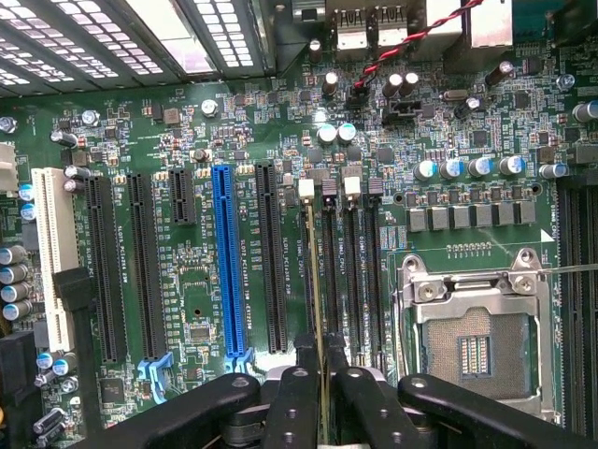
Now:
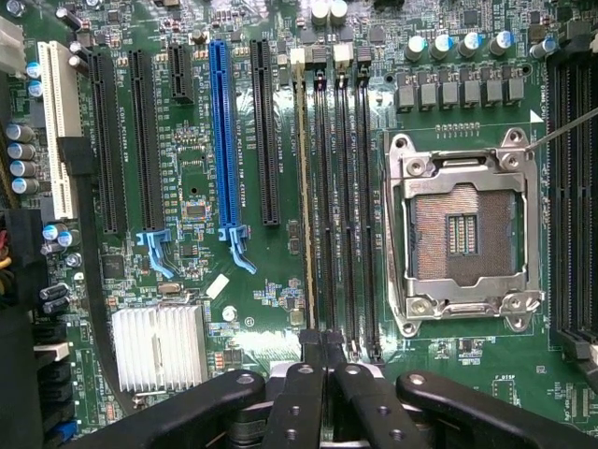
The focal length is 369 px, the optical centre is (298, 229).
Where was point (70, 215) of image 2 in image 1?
[66, 346]
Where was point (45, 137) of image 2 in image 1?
[38, 259]
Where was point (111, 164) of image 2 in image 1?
[109, 286]
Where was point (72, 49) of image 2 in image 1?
[67, 173]
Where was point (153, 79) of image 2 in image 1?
[153, 198]
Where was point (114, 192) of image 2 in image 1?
[113, 317]
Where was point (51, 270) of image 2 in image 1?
[46, 395]
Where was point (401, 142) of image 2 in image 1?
[411, 262]
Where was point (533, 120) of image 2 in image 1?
[543, 239]
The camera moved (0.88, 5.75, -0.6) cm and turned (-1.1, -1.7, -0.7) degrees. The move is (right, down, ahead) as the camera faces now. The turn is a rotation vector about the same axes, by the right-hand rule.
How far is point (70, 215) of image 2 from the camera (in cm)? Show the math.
In image 1: (66, 346)
Lens distortion: small
Without the rotation = (66, 346) rotated by (1.1, 1.7, 0.7) degrees = (81, 334)
Shift in y = 334 - 215 = 119 px
Pixels from centre = 334 - 229 = 105 px
Depth = (focal length * move down - pixels from centre * move ahead) / shift = (369 * 5.75 - 105 * (-0.6)) / 119 = (2121.75 - (-63)) / 119 = 2184.75 / 119 = 18.4 cm
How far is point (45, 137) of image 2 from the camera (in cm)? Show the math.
In image 1: (38, 259)
Lens distortion: small
Without the rotation = (38, 259) rotated by (1.1, 1.7, 0.7) degrees = (54, 248)
Shift in y = 248 - 137 = 111 px
Pixels from centre = 248 - 229 = 19 px
Depth = (focal length * move down - pixels from centre * move ahead) / shift = (369 * 5.75 - 19 * (-0.6)) / 111 = (2121.75 - (-11.4)) / 111 = 2133.15 / 111 = 19.2 cm
